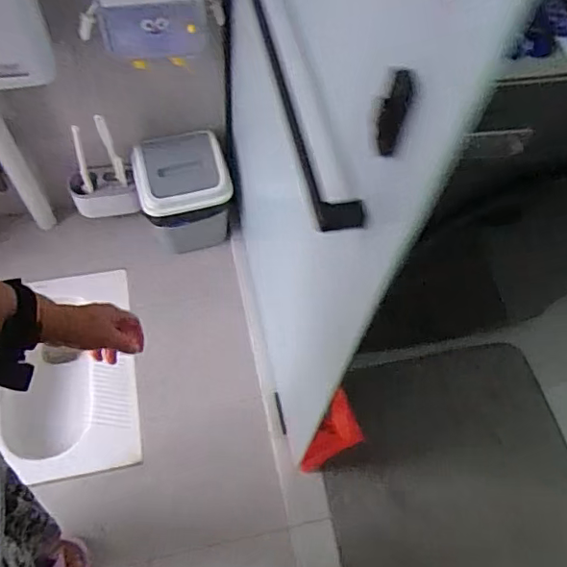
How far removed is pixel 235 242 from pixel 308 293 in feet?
0.739

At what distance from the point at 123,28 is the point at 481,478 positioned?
1.155 metres

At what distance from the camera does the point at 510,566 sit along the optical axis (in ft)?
3.597

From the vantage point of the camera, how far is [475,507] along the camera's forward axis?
1157 mm

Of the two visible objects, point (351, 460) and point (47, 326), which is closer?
point (47, 326)

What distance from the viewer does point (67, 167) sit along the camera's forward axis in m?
1.272

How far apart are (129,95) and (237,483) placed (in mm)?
869

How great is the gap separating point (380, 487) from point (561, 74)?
874 mm

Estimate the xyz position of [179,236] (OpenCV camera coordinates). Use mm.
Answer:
(-271, -121, 1420)

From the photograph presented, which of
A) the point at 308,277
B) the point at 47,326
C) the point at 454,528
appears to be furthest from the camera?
the point at 308,277

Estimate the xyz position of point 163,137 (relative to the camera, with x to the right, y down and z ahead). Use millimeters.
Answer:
(-280, -341, 1276)

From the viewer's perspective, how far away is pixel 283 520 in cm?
116.3

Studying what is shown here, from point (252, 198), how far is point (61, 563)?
85.8 cm

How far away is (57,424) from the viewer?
1401 millimetres

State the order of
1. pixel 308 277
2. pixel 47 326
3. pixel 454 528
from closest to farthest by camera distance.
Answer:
pixel 47 326
pixel 454 528
pixel 308 277

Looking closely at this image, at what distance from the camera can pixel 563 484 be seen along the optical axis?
3.794ft

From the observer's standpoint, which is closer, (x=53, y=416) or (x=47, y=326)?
(x=47, y=326)

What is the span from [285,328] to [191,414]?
29.8 centimetres

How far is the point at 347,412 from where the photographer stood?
41.38 inches

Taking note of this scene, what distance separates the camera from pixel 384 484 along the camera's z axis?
1186mm

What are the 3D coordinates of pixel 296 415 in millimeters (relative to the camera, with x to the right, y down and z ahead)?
(30, 301, 1241)

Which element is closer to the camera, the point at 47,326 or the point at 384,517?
the point at 47,326

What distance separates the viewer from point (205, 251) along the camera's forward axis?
1392 mm
